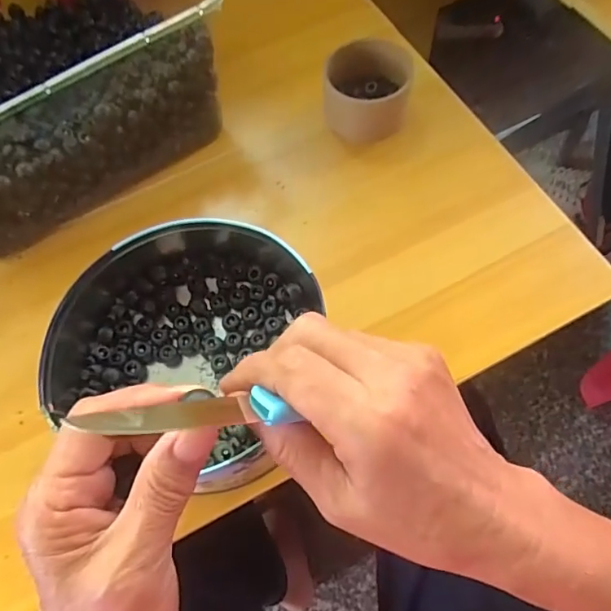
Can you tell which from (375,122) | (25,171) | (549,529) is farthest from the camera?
(375,122)

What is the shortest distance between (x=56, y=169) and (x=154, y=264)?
0.107m

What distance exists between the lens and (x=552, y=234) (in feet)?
1.439

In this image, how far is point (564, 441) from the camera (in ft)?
2.872

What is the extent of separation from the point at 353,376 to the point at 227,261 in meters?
0.252

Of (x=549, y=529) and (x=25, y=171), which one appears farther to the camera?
(x=25, y=171)

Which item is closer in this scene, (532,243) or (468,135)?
(532,243)

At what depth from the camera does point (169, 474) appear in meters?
0.200

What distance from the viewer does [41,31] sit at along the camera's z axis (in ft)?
1.801

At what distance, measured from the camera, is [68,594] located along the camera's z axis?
7.60 inches

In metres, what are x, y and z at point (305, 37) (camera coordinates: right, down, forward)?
(0.000, -0.282, 0.533)

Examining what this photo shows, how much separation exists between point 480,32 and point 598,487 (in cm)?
108.7

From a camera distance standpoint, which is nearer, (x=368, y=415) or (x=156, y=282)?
(x=368, y=415)

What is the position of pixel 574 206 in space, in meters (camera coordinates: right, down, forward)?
(0.511, -0.188, 0.964)

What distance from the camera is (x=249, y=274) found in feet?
1.406

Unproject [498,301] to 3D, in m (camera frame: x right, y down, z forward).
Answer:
(0.162, -0.004, 0.426)

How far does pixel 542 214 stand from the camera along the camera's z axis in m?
0.450

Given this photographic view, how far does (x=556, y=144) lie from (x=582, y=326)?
43.6 centimetres

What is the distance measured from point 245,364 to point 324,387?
41 millimetres

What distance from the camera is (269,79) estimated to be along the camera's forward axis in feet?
1.757

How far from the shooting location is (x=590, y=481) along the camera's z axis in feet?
2.788

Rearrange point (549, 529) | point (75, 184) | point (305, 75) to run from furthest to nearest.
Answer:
point (305, 75) > point (75, 184) > point (549, 529)

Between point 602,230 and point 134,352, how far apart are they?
0.851 meters
